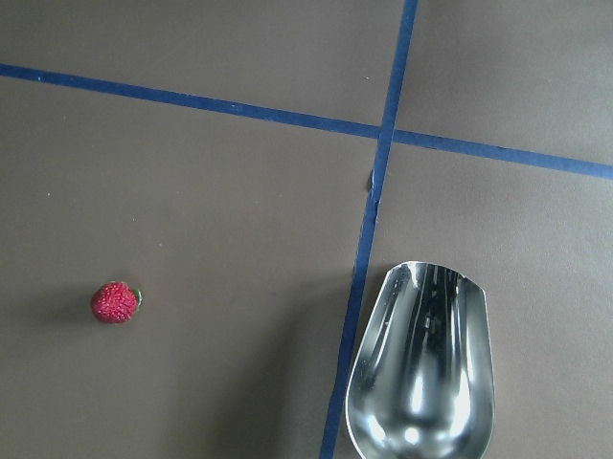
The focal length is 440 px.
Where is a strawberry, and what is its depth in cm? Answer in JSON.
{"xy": [116, 302], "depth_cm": 32.5}
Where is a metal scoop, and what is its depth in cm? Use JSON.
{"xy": [420, 372], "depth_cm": 31.1}
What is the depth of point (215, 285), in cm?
34.6
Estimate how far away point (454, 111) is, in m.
0.344
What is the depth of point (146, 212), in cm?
35.2
